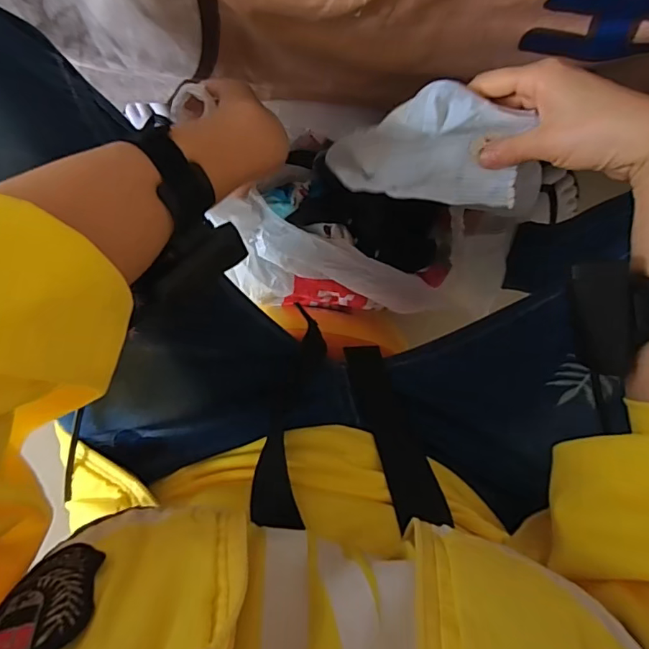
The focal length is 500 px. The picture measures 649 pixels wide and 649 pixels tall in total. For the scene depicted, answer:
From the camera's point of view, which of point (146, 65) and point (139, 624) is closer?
point (139, 624)

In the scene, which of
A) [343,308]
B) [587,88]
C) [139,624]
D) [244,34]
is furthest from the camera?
[343,308]

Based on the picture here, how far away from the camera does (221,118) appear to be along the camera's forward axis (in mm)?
309

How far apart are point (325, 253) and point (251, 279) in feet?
0.31

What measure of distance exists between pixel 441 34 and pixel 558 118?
10.9cm

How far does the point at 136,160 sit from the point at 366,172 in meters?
0.23

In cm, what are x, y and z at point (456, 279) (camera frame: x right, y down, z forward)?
(15.4, -5.9, 59.0)

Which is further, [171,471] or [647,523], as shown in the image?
[171,471]

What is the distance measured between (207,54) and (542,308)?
35.4cm

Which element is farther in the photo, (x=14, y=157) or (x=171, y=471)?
(x=171, y=471)

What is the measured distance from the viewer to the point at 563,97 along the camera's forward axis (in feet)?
0.99

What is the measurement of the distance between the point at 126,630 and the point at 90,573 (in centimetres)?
3.1

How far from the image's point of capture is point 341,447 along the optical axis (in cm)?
35.1

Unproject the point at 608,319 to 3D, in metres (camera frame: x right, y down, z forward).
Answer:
(0.168, -0.006, 0.305)

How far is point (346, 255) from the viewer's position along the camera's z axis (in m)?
0.53

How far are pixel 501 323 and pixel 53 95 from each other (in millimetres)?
370

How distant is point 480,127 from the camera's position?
33.9 centimetres

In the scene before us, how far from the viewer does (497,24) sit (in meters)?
0.33

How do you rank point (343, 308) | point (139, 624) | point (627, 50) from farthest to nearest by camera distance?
point (343, 308) > point (627, 50) > point (139, 624)

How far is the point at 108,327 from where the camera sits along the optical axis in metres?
0.26

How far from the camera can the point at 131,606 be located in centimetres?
18.4

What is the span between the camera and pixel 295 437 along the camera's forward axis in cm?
34.9

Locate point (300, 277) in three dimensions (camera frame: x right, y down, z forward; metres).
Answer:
(-0.029, -0.058, 0.557)
